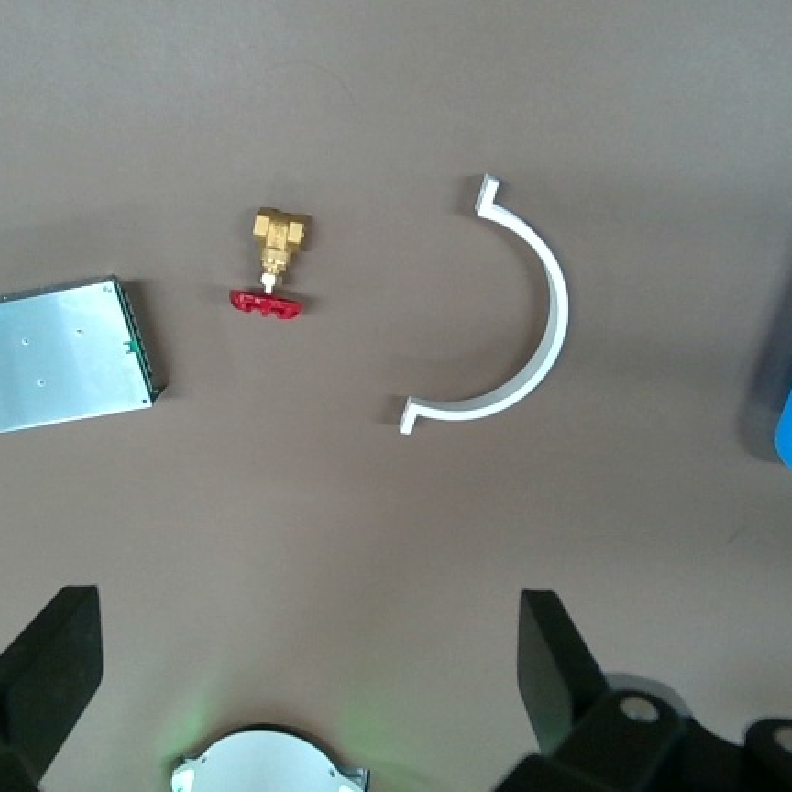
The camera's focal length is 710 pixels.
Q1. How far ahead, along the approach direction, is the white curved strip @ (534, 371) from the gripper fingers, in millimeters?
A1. About 364 millimeters

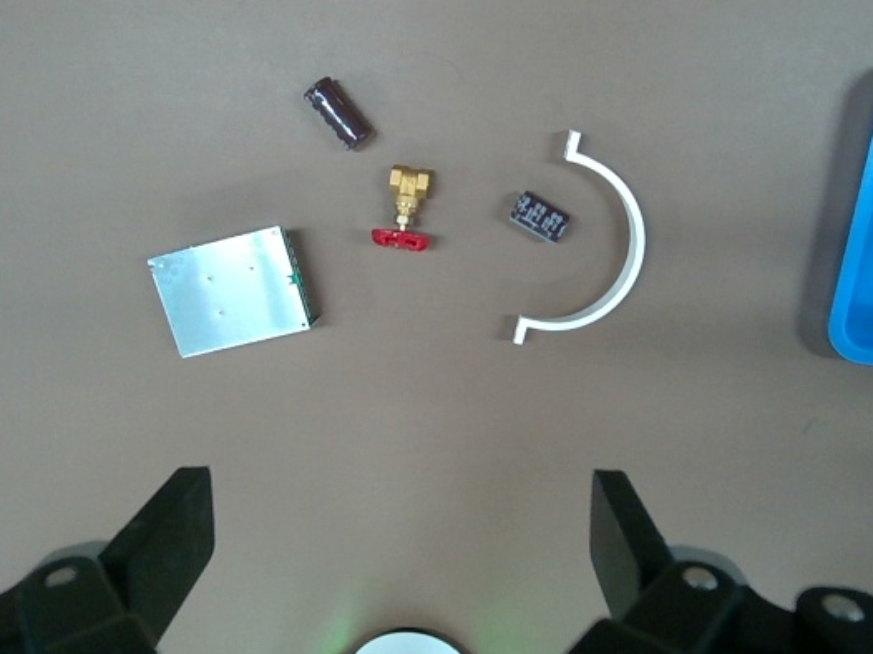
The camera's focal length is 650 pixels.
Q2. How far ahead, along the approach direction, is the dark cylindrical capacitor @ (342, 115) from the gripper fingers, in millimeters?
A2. About 414 millimeters

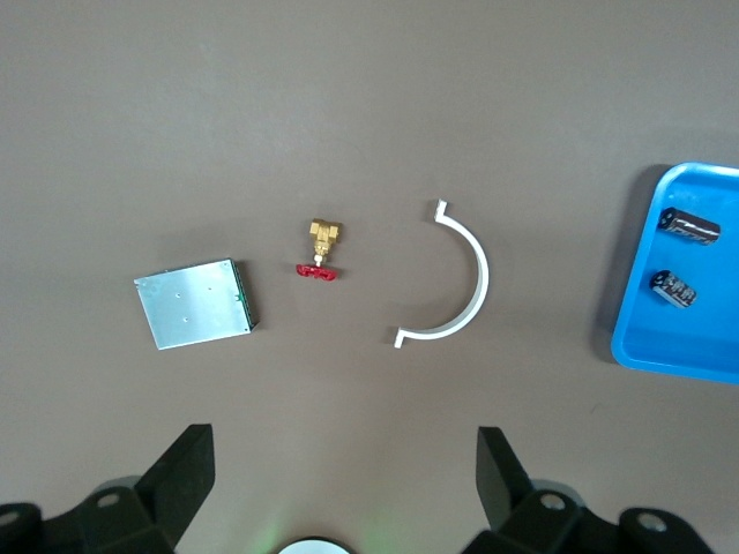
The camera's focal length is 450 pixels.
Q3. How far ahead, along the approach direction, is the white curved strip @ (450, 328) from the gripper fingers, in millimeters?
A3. About 414 millimeters

